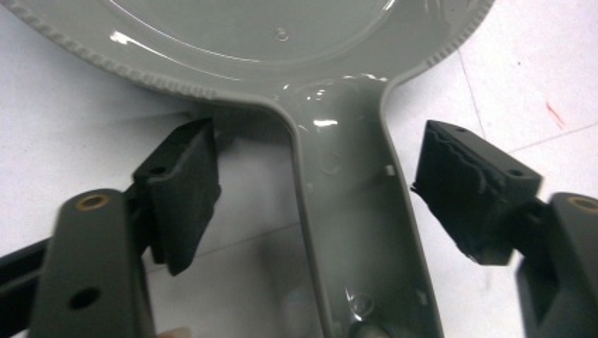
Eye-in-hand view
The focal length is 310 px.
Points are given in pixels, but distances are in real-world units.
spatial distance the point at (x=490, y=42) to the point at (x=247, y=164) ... 12 centimetres
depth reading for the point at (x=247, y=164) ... 10 centimetres
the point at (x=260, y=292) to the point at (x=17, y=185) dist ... 8 centimetres
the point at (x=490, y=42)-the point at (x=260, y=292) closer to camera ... the point at (x=260, y=292)
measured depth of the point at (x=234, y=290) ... 10 centimetres
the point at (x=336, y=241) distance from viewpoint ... 9 centimetres
